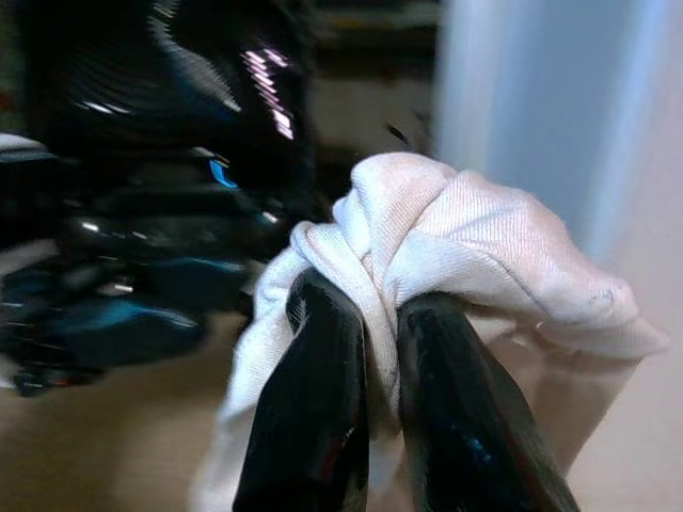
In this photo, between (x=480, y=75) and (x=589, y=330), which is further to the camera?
(x=480, y=75)

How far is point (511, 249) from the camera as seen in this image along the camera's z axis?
0.085 m

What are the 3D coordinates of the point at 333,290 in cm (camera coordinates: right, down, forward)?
(-0.2, 0.8, 8.6)

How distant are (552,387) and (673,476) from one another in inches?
7.62

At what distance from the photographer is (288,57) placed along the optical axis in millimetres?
649

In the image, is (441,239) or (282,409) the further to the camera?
(441,239)

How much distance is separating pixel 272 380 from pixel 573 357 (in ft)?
0.260

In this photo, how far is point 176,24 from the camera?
1.973ft

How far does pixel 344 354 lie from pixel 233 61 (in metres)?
0.651

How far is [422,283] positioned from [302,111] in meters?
0.653

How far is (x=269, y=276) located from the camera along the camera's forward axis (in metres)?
0.104

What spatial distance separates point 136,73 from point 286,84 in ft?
0.707

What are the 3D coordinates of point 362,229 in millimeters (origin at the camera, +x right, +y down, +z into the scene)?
(5, -4, 95)

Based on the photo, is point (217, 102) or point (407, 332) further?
point (217, 102)

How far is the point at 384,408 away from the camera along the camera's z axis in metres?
0.080

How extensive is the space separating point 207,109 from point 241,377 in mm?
623

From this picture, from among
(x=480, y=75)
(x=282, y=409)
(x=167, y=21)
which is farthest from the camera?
(x=167, y=21)

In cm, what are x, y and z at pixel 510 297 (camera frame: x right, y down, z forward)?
(3.4, 1.0, 8.6)

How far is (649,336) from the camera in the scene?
95 mm

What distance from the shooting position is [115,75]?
0.608 meters

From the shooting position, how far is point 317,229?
10.0 cm

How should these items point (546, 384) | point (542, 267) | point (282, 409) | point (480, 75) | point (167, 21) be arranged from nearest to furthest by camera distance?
point (282, 409), point (542, 267), point (546, 384), point (480, 75), point (167, 21)

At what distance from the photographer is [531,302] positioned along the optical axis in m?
0.086
